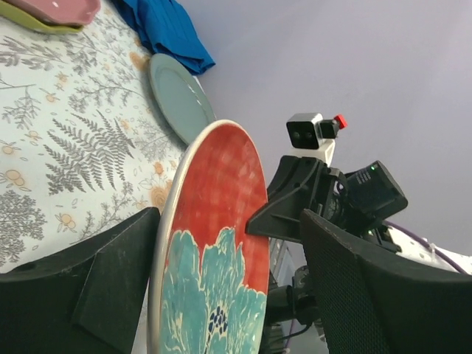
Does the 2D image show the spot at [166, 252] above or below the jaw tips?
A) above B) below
B
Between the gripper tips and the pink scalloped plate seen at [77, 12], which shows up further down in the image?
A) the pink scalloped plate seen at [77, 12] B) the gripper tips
B
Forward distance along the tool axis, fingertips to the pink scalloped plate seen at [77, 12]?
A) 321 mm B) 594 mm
A
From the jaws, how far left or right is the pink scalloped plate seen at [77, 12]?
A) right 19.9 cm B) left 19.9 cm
B
